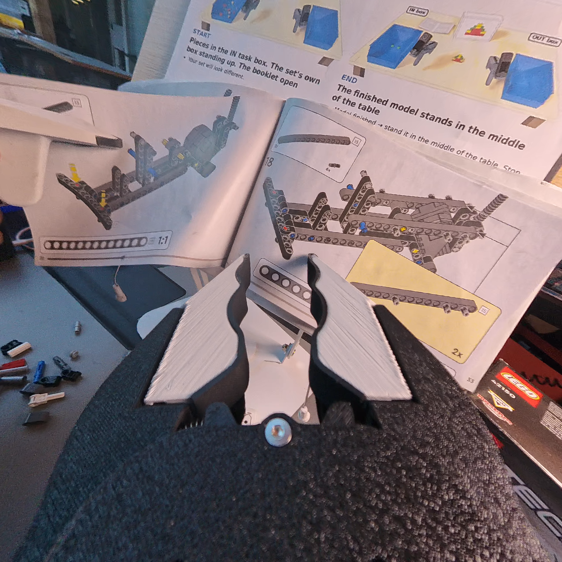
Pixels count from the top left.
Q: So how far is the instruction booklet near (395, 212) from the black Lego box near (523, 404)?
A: 19.3 cm.
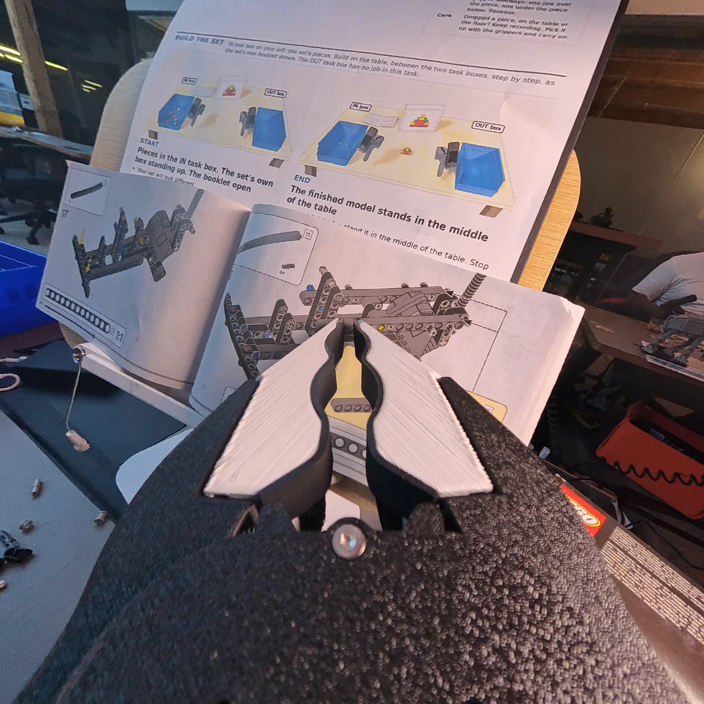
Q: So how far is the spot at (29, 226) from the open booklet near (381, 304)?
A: 417.7 cm.
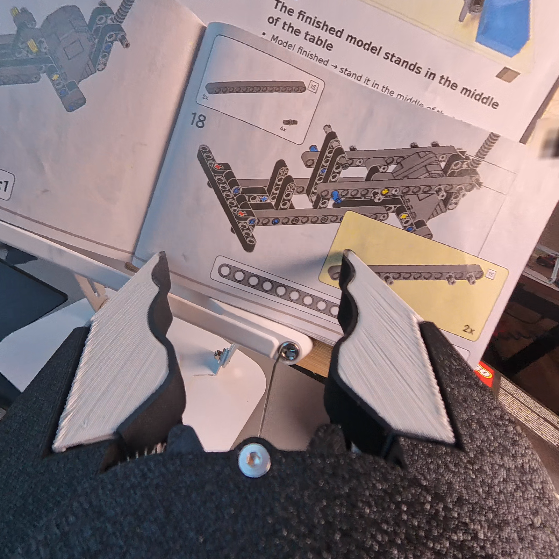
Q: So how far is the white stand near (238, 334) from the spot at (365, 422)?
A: 8.6 cm.
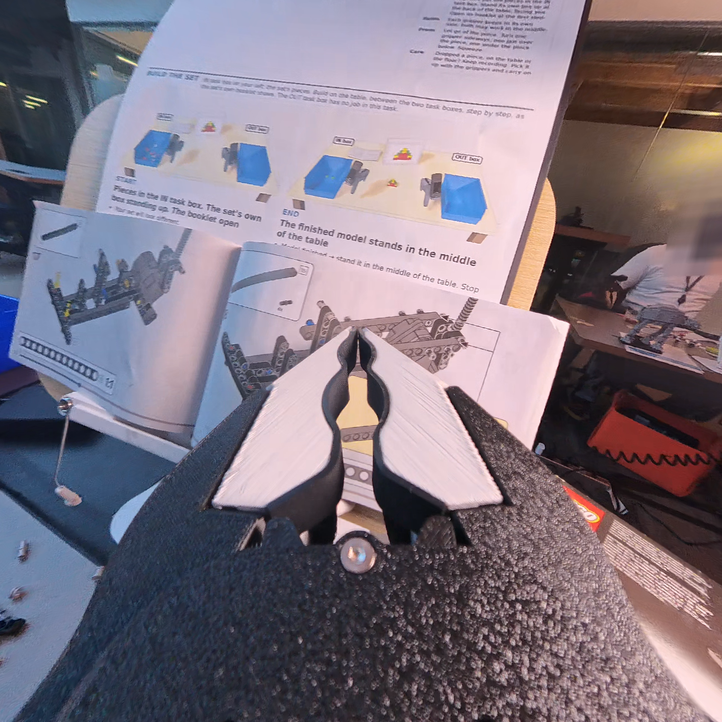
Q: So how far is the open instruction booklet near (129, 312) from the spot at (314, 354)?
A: 15.9 cm.
